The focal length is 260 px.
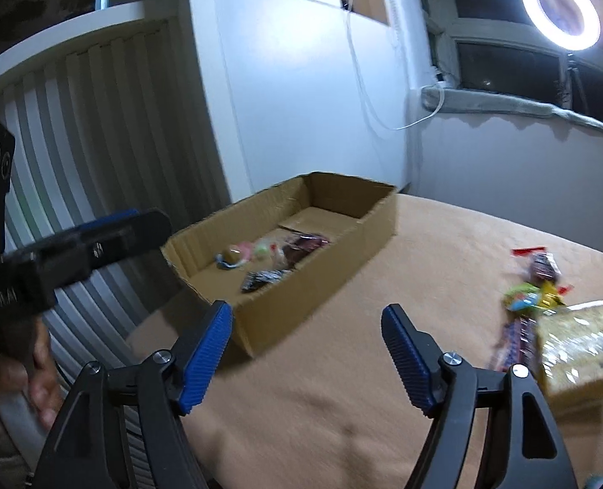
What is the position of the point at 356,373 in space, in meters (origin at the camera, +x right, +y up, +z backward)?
(0.042, -0.099, -0.176)

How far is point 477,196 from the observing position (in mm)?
660

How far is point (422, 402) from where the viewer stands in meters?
0.062

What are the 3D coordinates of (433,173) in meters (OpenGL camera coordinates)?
(0.432, 0.232, -0.742)

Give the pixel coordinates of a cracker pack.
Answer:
(583, 347)

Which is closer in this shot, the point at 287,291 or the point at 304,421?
the point at 304,421

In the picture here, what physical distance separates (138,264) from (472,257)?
503 mm

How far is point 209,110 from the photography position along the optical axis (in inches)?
10.63

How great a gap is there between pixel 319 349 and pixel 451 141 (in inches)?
29.15

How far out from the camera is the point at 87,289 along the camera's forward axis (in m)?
0.317

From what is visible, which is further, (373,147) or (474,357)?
(373,147)

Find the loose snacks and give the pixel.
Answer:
(529, 299)

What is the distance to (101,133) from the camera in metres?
0.273

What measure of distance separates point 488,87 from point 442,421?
1.604m

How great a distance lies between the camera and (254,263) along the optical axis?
1.038ft

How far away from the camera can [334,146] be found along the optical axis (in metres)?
0.478

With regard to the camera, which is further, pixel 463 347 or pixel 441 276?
pixel 441 276

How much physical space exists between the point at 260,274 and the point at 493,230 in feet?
1.061

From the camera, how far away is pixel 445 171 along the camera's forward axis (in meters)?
0.709
